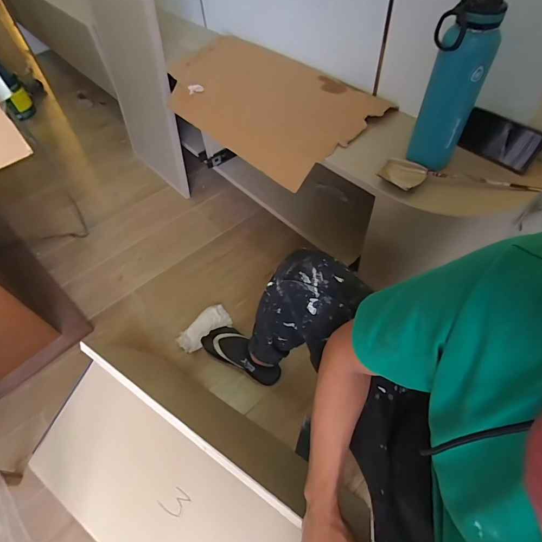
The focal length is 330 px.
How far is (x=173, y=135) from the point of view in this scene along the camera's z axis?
1283 mm

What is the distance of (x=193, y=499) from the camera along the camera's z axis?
609 millimetres

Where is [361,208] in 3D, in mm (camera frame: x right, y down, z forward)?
(302, -205, 1125)

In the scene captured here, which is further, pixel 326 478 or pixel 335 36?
pixel 335 36

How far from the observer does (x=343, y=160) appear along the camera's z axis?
77.1cm

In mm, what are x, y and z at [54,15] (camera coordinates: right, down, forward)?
(-941, -1106, 1533)

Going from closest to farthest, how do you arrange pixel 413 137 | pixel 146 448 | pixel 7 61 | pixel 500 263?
pixel 500 263, pixel 146 448, pixel 413 137, pixel 7 61

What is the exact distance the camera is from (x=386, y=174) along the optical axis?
26.84 inches

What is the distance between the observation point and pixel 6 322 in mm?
899

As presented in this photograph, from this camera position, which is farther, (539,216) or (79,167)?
(79,167)

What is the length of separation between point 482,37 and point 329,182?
603mm

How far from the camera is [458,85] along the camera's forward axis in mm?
603

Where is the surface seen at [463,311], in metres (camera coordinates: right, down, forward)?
(0.139, 0.030, 0.239)

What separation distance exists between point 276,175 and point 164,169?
81.9cm

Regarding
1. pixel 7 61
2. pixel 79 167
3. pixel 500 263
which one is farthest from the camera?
pixel 7 61

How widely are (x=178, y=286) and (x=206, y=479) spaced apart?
69.7cm

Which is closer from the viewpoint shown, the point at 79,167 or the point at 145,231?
the point at 145,231

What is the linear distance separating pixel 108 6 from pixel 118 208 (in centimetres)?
68.3

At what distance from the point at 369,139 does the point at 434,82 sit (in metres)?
0.23

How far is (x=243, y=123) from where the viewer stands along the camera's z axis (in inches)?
35.17

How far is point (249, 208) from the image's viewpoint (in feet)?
4.72

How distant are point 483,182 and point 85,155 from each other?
1.66 meters

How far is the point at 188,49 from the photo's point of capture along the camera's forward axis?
1178 millimetres
